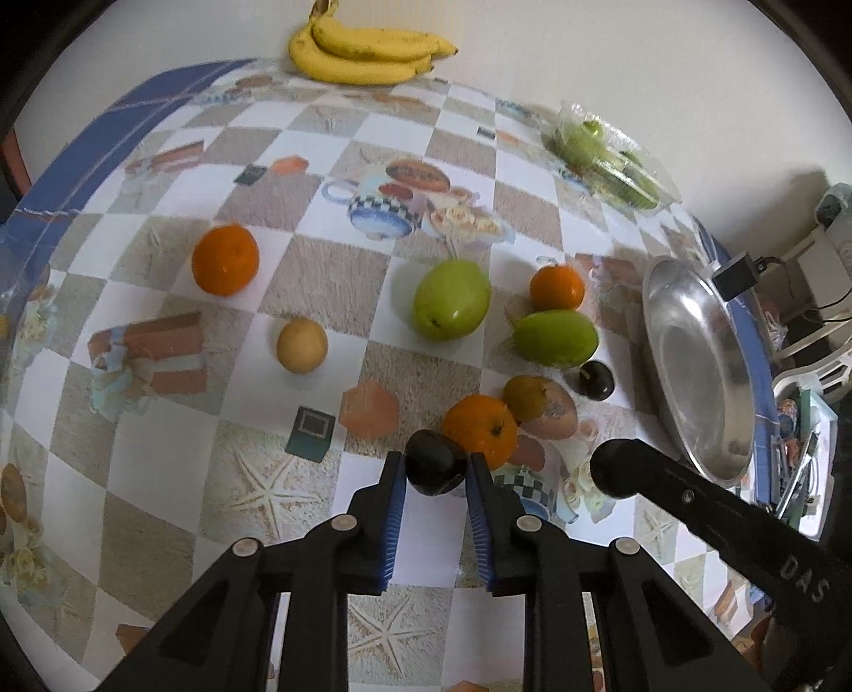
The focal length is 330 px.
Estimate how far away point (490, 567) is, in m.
0.07
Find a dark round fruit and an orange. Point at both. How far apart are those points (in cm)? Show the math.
Dark round fruit: at (436, 462), depth ≈ 11.8 cm
Orange: at (226, 258), depth ≈ 13.3 cm
Gap across the image ≈ 13.8 cm
Depth gap = 13.3 - 11.8 = 1.5 cm
Total distance = √(gap across the image² + depth gap²) = √(13.8² + 1.5²) = 13.9 cm
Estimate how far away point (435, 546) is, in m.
0.15
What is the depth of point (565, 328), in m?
0.17
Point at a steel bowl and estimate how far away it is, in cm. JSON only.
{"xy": [696, 368], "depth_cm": 26.2}
